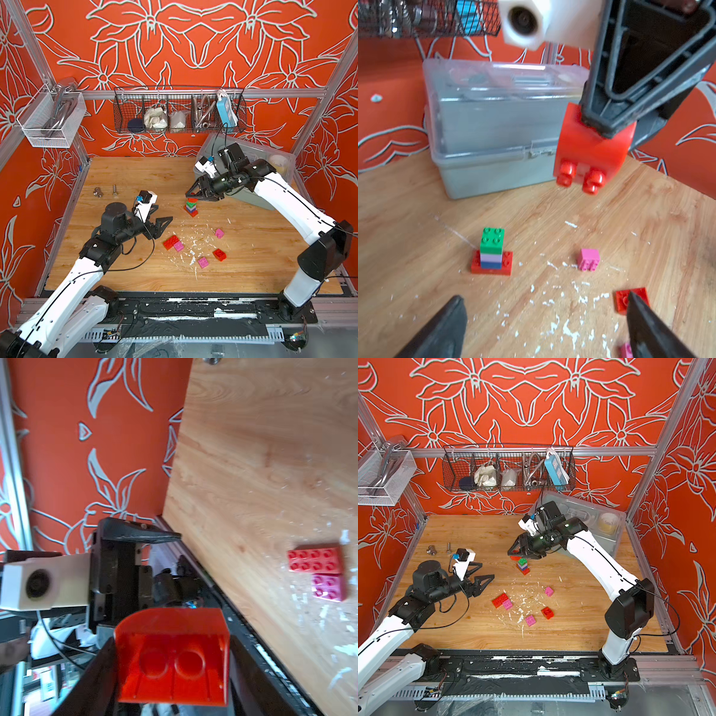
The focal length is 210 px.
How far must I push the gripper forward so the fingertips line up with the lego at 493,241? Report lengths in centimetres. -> 18.0 cm.
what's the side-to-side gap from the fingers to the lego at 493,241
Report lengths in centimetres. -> Left 7.2 cm.
